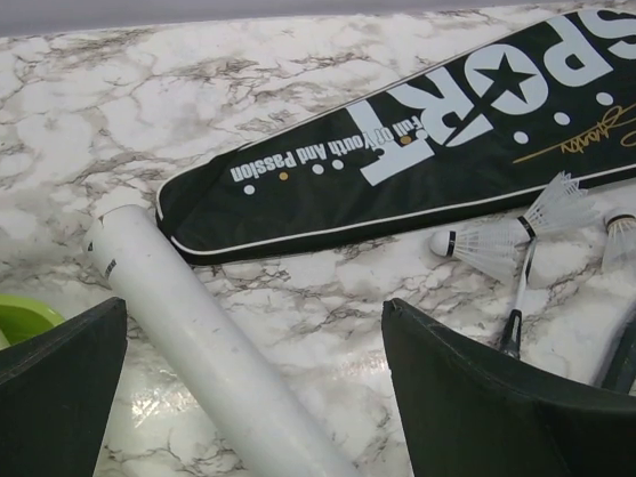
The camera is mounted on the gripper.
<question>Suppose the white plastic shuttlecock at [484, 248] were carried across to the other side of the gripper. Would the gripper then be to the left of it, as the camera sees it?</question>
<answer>no</answer>
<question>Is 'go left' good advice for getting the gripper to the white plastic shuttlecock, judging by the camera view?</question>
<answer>no</answer>
